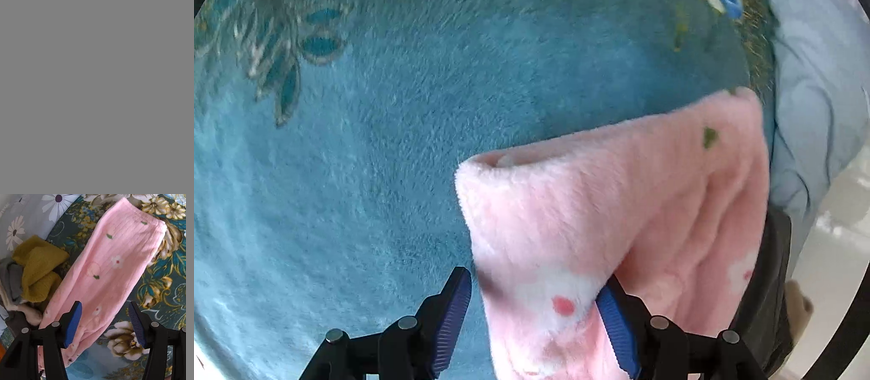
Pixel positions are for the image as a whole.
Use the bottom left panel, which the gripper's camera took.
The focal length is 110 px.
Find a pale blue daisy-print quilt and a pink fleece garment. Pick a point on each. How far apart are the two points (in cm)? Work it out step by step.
Pale blue daisy-print quilt: pixel (45, 196), depth ≈ 30.8 cm
Pink fleece garment: pixel (111, 263), depth ≈ 28.4 cm
Offset in the image plane ≈ 38.0 cm
Depth offset = 30.8 − 28.4 = 2.4 cm
Distance = √(offset in the image plane² + depth offset²) = √(38.0² + 2.4²) = 38.1 cm
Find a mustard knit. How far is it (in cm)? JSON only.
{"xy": [40, 267], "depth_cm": 27.3}
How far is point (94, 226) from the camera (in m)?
0.317
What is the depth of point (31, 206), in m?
0.335
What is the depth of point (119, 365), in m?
0.283
